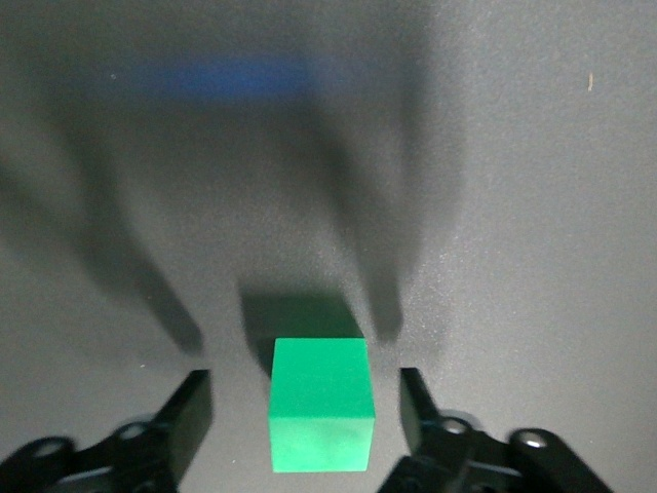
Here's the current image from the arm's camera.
Could you tell me how far apart the spot at pixel (53, 199) and the spot at pixel (211, 357) really are?
(A) 3.8 centimeters (B) 7.7 centimeters
B
Which of the spot at pixel (267, 363) and the spot at pixel (36, 252) is at the front, depth-wise?
(A) the spot at pixel (267, 363) (B) the spot at pixel (36, 252)
B
which one is more distant the spot at pixel (150, 199) or the spot at pixel (616, 463)
(A) the spot at pixel (616, 463) (B) the spot at pixel (150, 199)
A
Depth of the spot at pixel (53, 199) from the viewer?
(A) 4.5 centimeters (B) 7.2 centimeters (C) 11.4 centimeters
C
Depth to the spot at pixel (105, 317), please.
(A) 14.1 centimeters (B) 104.4 centimeters (C) 53.5 centimeters (D) 27.4 centimeters
A
How far does the spot at pixel (211, 357) lie from the point of view of this shot?
(A) 26.0 centimeters (B) 15.5 centimeters (C) 43.7 centimeters
B
Calculate the distance from the spot at pixel (150, 199) to the spot at pixel (616, 463).
(A) 40.0 centimeters (B) 26.5 centimeters (C) 17.5 centimeters
B
